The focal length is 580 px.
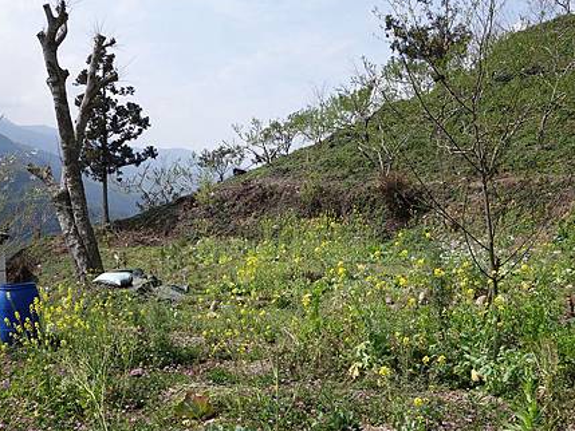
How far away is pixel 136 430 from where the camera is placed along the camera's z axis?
3.21 metres

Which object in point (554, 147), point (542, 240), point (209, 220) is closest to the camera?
point (542, 240)

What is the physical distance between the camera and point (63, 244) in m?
15.2

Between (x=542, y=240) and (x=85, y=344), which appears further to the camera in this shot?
(x=542, y=240)

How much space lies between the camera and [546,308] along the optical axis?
4599 millimetres

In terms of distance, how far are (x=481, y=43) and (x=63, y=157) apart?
25.3 ft

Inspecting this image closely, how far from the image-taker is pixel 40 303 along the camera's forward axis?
529 centimetres

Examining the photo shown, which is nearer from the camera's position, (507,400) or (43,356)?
(507,400)

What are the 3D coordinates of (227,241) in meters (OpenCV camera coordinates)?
(-1.39, 0.61, 13.40)

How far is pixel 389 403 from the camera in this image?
351cm

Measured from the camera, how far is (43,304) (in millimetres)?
5442

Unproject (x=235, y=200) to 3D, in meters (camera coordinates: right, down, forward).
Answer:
(-1.39, -0.40, 15.52)

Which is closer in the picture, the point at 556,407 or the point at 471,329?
the point at 556,407

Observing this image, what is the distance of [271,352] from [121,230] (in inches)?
493

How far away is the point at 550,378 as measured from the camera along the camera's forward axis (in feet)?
10.8

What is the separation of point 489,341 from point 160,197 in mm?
17899

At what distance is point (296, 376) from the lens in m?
4.15

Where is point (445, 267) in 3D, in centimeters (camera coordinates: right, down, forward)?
(179, 59, 666)

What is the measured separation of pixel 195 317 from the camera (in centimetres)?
605

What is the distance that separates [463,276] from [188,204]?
12.1m

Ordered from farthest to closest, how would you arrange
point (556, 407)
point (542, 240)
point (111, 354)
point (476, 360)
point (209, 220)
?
point (209, 220), point (542, 240), point (111, 354), point (476, 360), point (556, 407)

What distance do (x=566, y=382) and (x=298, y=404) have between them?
1609 millimetres

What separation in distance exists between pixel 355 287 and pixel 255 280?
2327 millimetres
